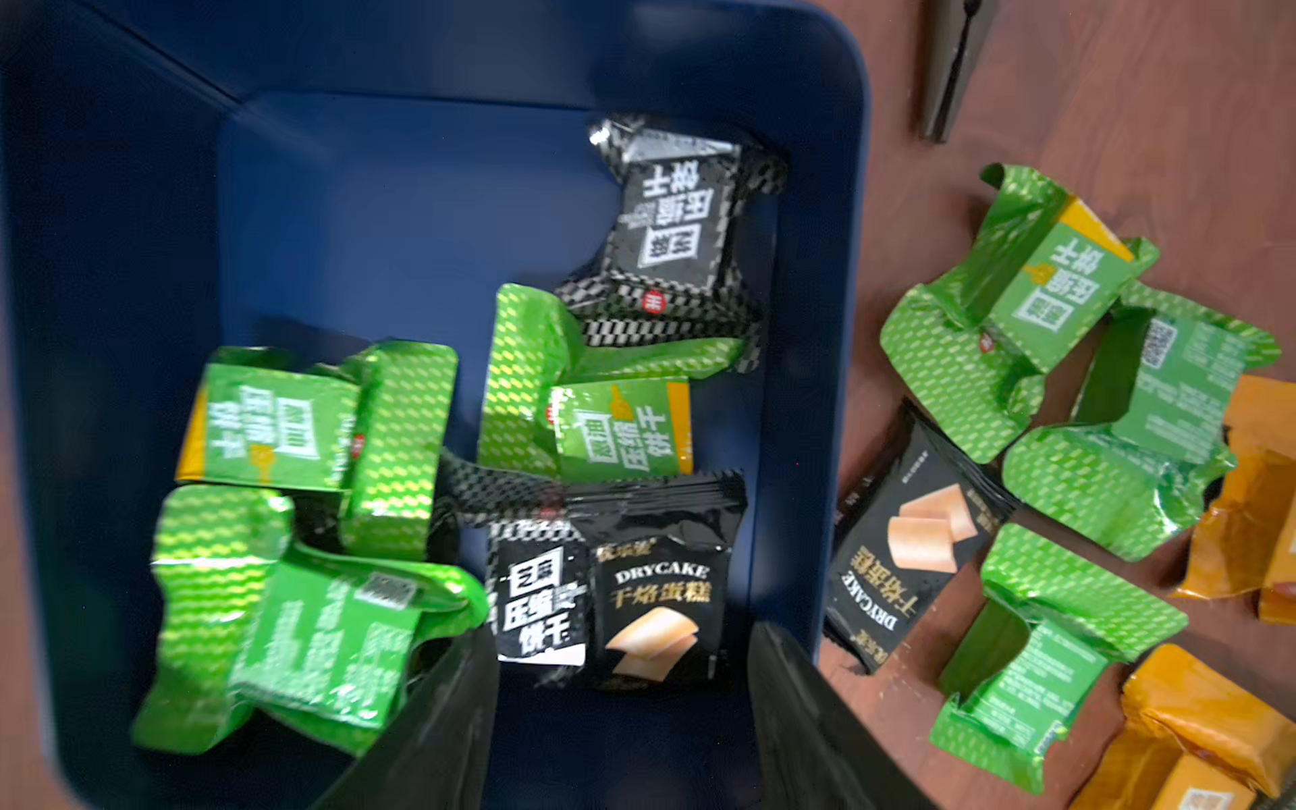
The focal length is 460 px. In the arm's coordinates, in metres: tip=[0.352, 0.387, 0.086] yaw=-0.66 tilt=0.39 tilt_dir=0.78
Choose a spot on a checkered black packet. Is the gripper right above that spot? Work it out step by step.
Checkered black packet: at (659, 288)
Spot straight below the gripper: (626, 563)
Offset right in the image ≈ 0.009 m
Offset up in the image ≈ 0.079 m
Image right, in the arm's axes = (cos(yaw), sin(yaw)) = (cos(-0.66), sin(-0.66)) = (0.790, -0.613)
Image up, in the arm's axes = (-sin(yaw), cos(yaw)) = (0.613, 0.790)
Move = offset right · image right + offset up · image up = 0.009 · (0.790, -0.613) + 0.079 · (0.613, 0.790) = (0.056, 0.057) m
Target = tip + move = (0.352, 0.387) + (0.056, 0.057) = (0.408, 0.444) m
Length of the move = √(0.056² + 0.057²) = 0.080 m
Lined up (within 0.02 m)? 0.080 ≥ 0.02, so no
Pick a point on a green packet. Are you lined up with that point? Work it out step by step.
Green packet: at (1064, 619)
Spot straight below the gripper: (626, 563)
Offset right in the image ≈ 0.158 m
Offset up in the image ≈ -0.026 m
Image right, in the arm's axes = (cos(yaw), sin(yaw)) = (cos(-0.66), sin(-0.66)) = (0.790, -0.613)
Image up, in the arm's axes = (-sin(yaw), cos(yaw)) = (0.613, 0.790)
Move = offset right · image right + offset up · image up = 0.158 · (0.790, -0.613) + (-0.026) · (0.613, 0.790) = (0.109, -0.117) m
Target = tip + move = (0.352, 0.387) + (0.109, -0.117) = (0.461, 0.270) m
Length of the move = √(0.109² + (-0.117)²) = 0.160 m
Lined up (within 0.02 m)? 0.160 ≥ 0.02, so no
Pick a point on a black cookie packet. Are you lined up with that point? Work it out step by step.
Black cookie packet: at (920, 516)
Spot straight below the gripper: (626, 563)
Offset right in the image ≈ 0.102 m
Offset up in the image ≈ 0.009 m
Image right, in the arm's axes = (cos(yaw), sin(yaw)) = (cos(-0.66), sin(-0.66)) = (0.790, -0.613)
Image up, in the arm's axes = (-sin(yaw), cos(yaw)) = (0.613, 0.790)
Move = offset right · image right + offset up · image up = 0.102 · (0.790, -0.613) + 0.009 · (0.613, 0.790) = (0.086, -0.055) m
Target = tip + move = (0.352, 0.387) + (0.086, -0.055) = (0.438, 0.332) m
Length of the move = √(0.086² + (-0.055)²) = 0.102 m
Lined up (within 0.02 m)? 0.102 ≥ 0.02, so no
